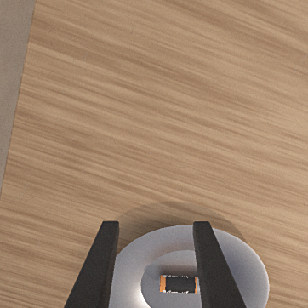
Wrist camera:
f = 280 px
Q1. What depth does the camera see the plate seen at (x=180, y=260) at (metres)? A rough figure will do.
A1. Close to 0.26 m.

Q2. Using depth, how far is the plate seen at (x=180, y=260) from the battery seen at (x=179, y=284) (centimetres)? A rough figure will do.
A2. approx 2 cm

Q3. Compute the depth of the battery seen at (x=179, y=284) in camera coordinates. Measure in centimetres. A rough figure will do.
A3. Depth: 25 cm.

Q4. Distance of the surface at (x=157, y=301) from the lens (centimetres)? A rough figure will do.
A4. It's roughly 28 cm from the lens.

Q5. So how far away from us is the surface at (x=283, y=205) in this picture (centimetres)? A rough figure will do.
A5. Its depth is about 24 cm.

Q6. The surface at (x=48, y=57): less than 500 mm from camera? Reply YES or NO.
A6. YES.

